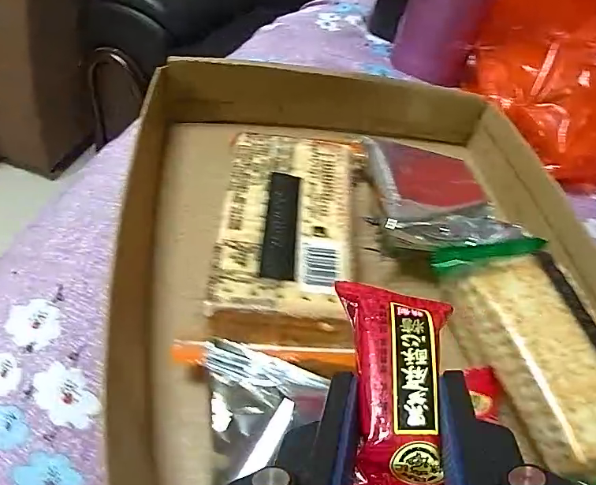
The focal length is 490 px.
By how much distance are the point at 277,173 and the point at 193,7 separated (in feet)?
3.592

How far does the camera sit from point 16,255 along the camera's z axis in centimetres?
19.7

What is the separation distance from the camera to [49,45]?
3.491ft

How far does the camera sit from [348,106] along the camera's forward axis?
0.277 metres

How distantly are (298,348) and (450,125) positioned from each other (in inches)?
7.65

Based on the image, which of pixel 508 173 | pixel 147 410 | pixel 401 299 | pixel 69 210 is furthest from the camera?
pixel 508 173

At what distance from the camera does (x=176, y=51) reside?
112.6 centimetres

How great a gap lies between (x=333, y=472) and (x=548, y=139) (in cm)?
27.3

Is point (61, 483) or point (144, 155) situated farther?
point (144, 155)

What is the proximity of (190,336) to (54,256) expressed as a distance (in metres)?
0.078

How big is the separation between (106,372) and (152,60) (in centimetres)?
115.8

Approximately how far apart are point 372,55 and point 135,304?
289 millimetres

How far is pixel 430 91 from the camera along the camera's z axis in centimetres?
27.6

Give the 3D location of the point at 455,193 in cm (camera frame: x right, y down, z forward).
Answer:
(7.4, -2.4, 22.1)

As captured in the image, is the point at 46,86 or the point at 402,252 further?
the point at 46,86

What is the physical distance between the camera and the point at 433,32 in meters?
0.332

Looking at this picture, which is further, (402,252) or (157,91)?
(157,91)

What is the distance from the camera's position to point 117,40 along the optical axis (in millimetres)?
1117

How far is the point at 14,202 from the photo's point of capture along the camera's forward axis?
4.140ft

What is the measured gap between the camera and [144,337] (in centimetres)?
17.4

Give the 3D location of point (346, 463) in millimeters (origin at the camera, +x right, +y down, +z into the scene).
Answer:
(8, 43, 88)

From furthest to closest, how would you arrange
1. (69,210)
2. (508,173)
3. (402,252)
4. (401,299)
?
(508,173) → (69,210) → (402,252) → (401,299)

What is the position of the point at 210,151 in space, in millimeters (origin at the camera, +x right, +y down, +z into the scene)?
(-48, -48, 254)
